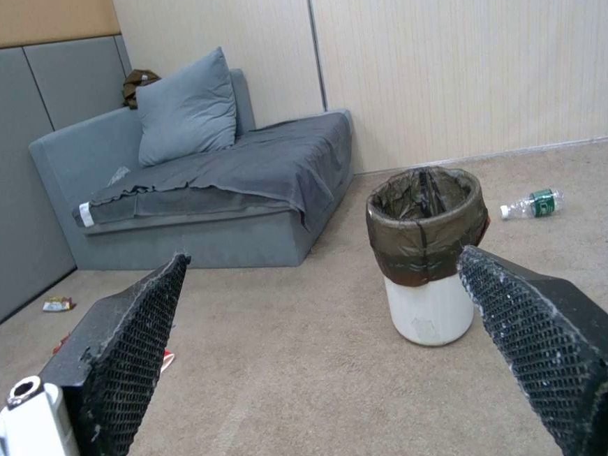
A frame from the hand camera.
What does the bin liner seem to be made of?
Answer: Thin dark plastic
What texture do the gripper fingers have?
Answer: A fine mesh-like grid
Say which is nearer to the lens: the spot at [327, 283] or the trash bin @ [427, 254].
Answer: The trash bin @ [427, 254].
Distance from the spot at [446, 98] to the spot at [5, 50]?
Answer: 6.9 feet.
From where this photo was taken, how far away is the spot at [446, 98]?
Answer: 5.4 feet.
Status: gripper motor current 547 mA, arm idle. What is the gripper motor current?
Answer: The gripper motor current is 547 mA.
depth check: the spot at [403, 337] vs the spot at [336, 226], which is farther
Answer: The spot at [336, 226].
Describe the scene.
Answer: A room with a beige carpeted floor has a grey-blue sofa with a pillow and a dark cloth on it. A white bin with a dark liner stands on the floor, with a plastic bottle lying nearby and some small litter on the left. Two black textured gripper fingers reach in from the lower edges.
